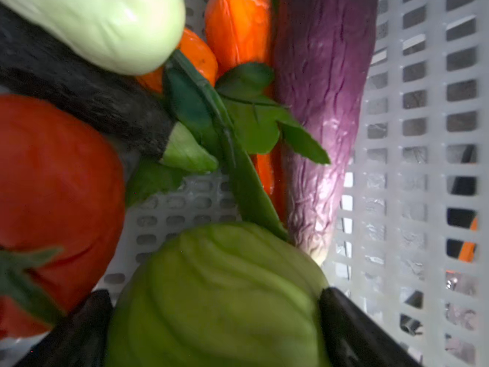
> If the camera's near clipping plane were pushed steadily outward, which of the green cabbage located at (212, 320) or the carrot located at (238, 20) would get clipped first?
the green cabbage
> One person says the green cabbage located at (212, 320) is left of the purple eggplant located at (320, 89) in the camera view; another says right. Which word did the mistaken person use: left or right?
right
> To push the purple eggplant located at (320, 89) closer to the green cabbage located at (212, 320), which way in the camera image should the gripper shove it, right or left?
left
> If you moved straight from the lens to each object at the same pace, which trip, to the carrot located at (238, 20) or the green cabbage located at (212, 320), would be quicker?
the green cabbage
